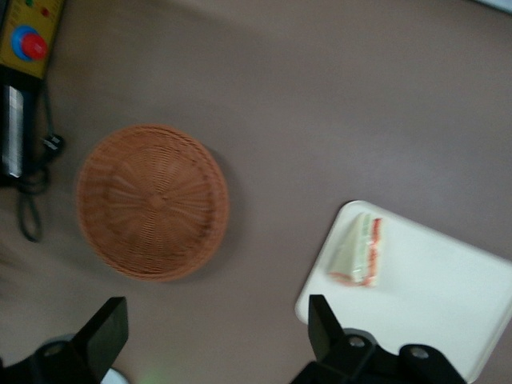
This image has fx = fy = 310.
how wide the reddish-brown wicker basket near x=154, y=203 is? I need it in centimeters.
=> 29.0 cm.
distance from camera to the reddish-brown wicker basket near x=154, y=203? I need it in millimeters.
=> 613 mm.
